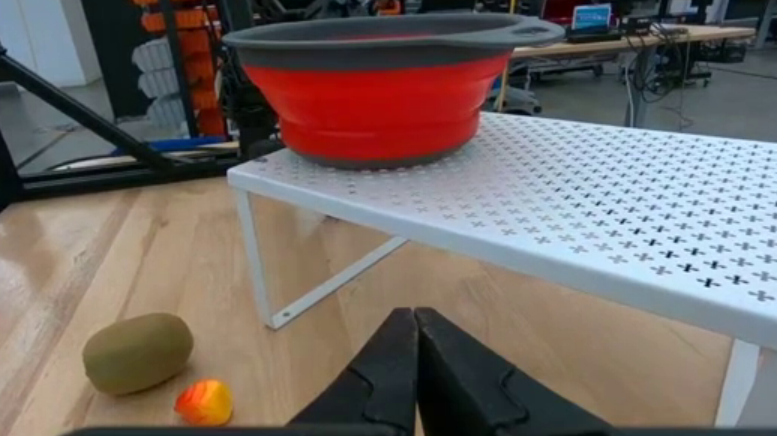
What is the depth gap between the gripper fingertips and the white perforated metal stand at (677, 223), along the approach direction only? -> That'd be 11.4 cm.
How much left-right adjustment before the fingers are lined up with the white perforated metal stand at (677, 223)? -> Maybe 13.2 cm to the right.
